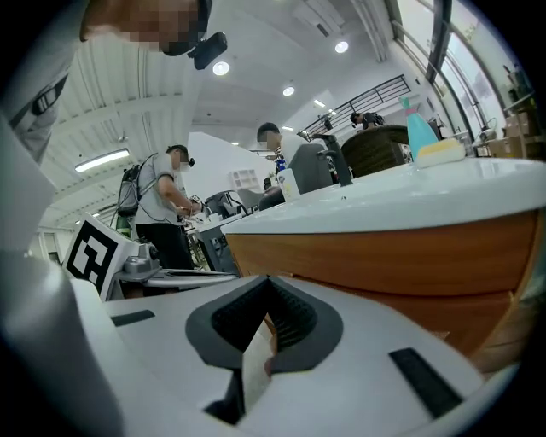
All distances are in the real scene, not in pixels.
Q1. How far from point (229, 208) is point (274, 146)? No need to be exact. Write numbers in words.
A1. One hundred seventy-three centimetres.

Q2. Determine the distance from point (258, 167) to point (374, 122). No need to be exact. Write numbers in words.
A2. Four hundred seven centimetres.

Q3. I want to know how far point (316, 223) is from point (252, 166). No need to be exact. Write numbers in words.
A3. Four hundred ninety-seven centimetres.

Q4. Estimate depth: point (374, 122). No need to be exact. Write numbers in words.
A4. One hundred forty-three centimetres.

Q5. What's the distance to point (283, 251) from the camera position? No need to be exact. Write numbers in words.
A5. Twenty centimetres.

